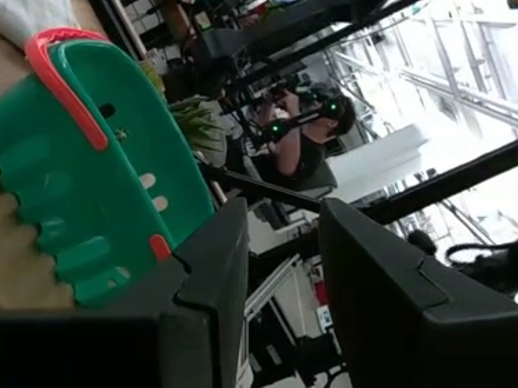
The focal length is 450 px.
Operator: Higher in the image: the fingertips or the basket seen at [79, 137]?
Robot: In the image, the basket seen at [79, 137] appears higher than the fingertips.
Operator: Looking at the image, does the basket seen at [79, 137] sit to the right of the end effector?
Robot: nope
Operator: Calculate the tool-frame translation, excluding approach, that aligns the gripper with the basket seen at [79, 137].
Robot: The gripper should go 4.7 inches to the left and 1.5 inches down.
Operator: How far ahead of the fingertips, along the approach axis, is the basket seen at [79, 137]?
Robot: The basket seen at [79, 137]: 6.8 inches.
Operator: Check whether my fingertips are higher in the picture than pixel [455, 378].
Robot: Yep.
